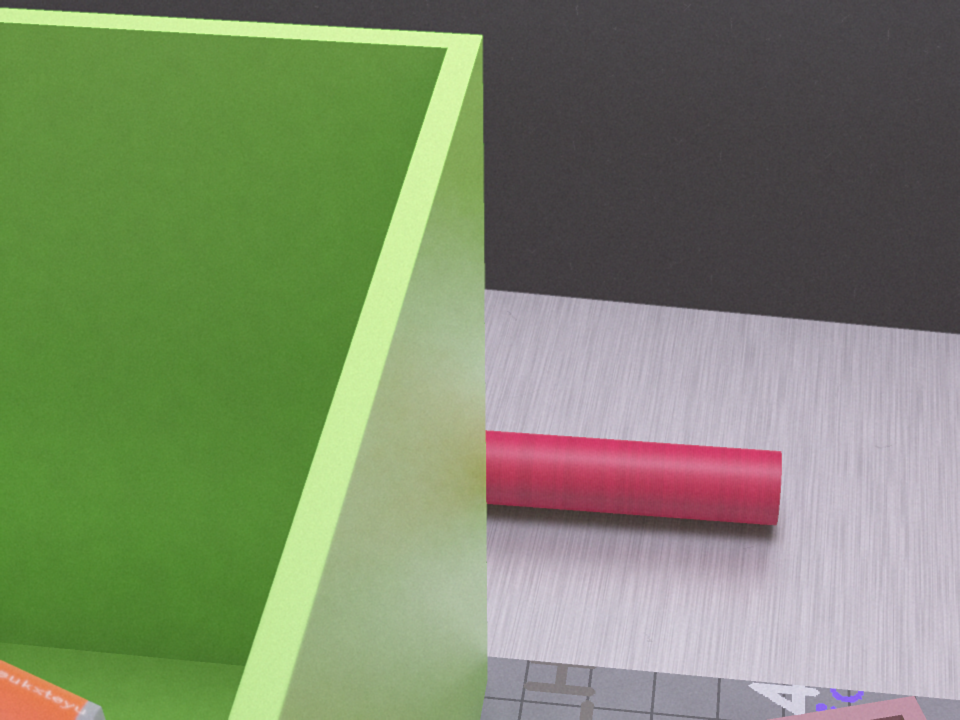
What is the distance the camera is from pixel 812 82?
2.757ft

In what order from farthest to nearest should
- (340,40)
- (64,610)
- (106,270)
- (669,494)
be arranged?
1. (669,494)
2. (64,610)
3. (106,270)
4. (340,40)

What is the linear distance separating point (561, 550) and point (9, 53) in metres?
0.260

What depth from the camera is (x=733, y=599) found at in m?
0.621

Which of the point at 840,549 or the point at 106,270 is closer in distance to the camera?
the point at 106,270

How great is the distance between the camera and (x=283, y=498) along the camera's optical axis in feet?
1.808

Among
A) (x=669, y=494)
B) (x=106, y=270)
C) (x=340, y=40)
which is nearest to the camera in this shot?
(x=340, y=40)

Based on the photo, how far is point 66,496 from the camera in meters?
0.562

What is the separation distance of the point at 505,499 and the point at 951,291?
330mm

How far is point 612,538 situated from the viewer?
25.41 inches

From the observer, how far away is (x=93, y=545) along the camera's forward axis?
573mm

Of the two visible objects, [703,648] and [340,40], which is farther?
[703,648]

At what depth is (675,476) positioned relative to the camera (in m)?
0.637

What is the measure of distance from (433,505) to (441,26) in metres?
0.455

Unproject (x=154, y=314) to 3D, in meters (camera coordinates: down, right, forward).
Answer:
(-0.012, -0.088, 0.518)

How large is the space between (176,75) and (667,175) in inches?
17.28

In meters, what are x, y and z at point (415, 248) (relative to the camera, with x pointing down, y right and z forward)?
(-0.023, -0.013, 0.388)

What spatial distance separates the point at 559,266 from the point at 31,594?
0.393m

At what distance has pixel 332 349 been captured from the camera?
1.695 ft

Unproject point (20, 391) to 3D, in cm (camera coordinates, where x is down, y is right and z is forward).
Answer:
(0.9, -12.9, 54.1)

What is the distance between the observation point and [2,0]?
88.9cm

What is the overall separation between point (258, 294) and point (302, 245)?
0.021 metres
